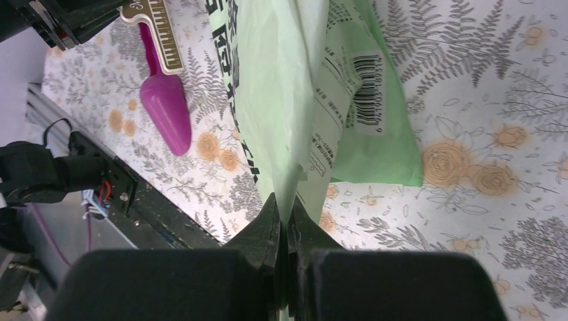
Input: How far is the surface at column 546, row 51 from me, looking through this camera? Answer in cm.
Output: Somewhere near 22.7 cm.
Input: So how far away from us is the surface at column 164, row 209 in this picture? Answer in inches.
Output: 18.1 in, roughly.
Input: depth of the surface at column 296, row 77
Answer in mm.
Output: Roughly 97 mm from the viewpoint.
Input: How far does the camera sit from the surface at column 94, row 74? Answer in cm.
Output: 51.1 cm or so.
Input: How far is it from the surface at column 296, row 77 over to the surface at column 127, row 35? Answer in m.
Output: 0.478 m
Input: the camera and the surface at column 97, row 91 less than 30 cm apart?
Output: No
